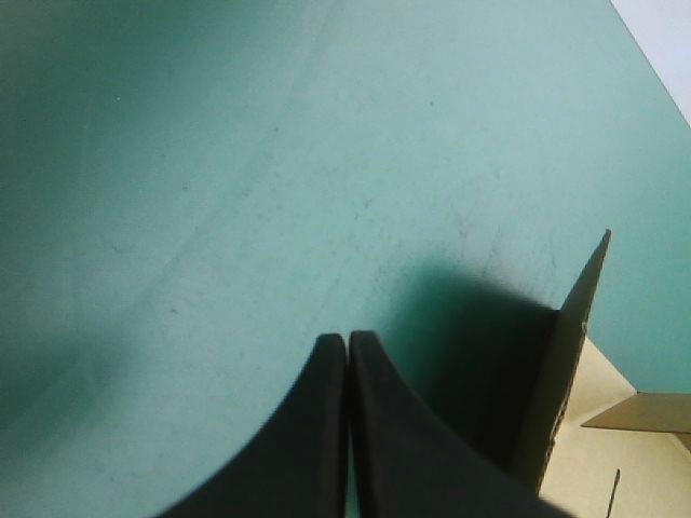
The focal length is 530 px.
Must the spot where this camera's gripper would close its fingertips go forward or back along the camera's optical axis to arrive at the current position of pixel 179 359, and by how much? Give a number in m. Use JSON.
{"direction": "forward", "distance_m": 0.082}

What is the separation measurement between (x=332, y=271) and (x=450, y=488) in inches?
7.09

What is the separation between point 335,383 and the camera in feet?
0.305

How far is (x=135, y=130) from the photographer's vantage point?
0.673 feet

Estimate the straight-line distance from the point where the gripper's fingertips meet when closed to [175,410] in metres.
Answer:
0.106

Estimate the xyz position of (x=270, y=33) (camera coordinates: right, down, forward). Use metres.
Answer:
(-0.032, -0.091, 0.245)

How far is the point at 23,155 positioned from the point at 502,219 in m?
0.242

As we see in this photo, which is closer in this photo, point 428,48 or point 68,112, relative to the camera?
point 68,112

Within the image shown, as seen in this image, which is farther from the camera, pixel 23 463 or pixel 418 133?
pixel 418 133

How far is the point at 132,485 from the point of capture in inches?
7.40

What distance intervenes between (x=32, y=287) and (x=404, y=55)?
0.210m

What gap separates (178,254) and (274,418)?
0.137m

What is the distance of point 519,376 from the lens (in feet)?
0.992

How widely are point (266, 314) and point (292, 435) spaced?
14.6 centimetres

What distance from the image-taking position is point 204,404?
0.204 m

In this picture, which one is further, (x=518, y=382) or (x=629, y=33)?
(x=629, y=33)

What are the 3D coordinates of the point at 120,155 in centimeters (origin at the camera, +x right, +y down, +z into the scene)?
(-8.2, -2.9, 20.1)

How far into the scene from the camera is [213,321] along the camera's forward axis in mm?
210

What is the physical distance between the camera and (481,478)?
0.213ft

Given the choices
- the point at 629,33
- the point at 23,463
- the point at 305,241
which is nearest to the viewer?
the point at 23,463

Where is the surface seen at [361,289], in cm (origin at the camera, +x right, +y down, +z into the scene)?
(0.9, 2.7, 24.9)

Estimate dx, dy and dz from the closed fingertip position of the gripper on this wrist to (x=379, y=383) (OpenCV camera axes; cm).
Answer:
(0.5, -0.5, -2.8)

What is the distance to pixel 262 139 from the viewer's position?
0.764ft

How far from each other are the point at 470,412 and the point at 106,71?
23.1cm

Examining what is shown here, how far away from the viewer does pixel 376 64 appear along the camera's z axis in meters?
0.278

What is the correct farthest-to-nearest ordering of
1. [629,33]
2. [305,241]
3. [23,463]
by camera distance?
[629,33] > [305,241] > [23,463]

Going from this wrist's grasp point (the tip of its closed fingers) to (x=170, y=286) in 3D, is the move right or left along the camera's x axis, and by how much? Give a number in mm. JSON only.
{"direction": "left", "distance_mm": 67}
